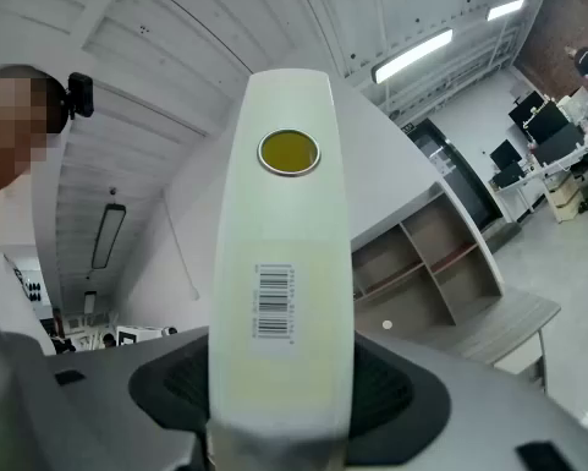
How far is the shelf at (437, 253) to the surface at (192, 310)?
about 197.0 cm
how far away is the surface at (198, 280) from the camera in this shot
about 152.3 cm
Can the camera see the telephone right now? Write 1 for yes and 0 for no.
0
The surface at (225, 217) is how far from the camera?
about 8.0 cm
